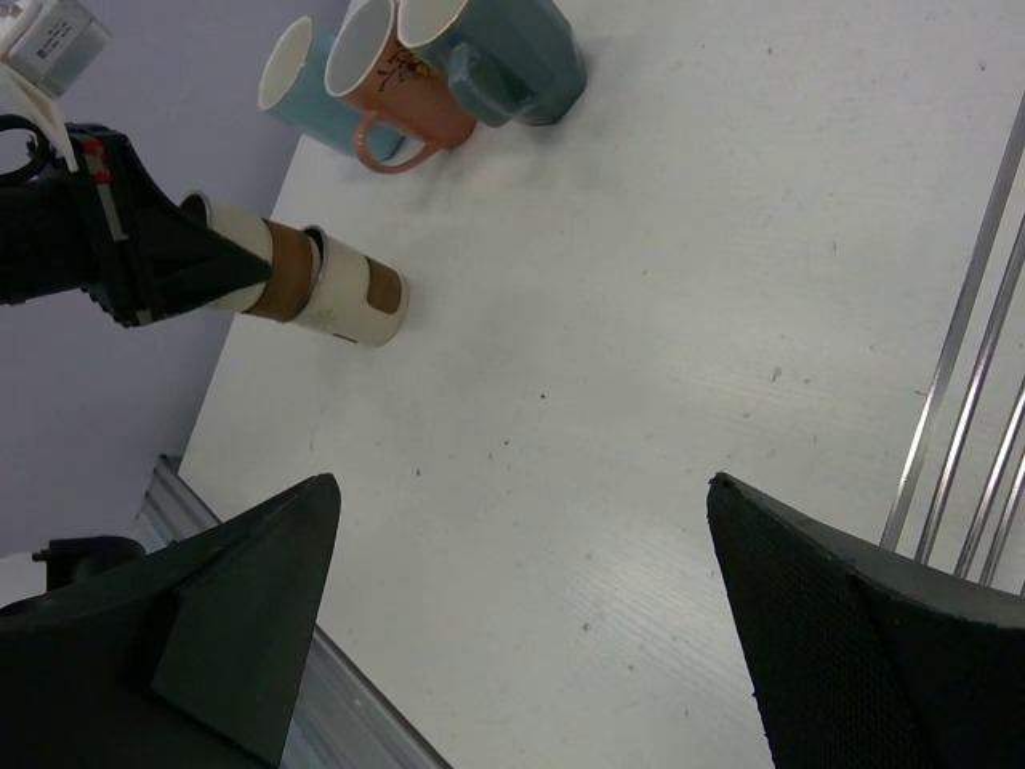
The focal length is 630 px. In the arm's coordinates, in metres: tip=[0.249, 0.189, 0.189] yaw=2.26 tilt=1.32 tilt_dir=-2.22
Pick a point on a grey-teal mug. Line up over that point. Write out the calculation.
Grey-teal mug: at (510, 60)
Going straight down, the gripper lands at: (789, 543)
Error right in the image ~ -0.099 m
Error up in the image ~ 0.289 m
Image right, in the arm's axes = (cos(yaw), sin(yaw)) = (cos(2.26), sin(2.26)) = (-0.636, 0.772)
Image up, in the arm's axes = (-sin(yaw), cos(yaw)) = (-0.772, -0.636)
Move = error right * image right + error up * image up = -0.099 * (-0.636, 0.772) + 0.289 * (-0.772, -0.636) = (-0.160, -0.260) m
Target = tip + move = (0.249, 0.189) + (-0.160, -0.260) = (0.089, -0.071) m
Length of the move = sqrt((-0.160)**2 + (-0.260)**2) = 0.305 m
Lined up before moving (within 0.02 m)? 0.305 >= 0.02, so no
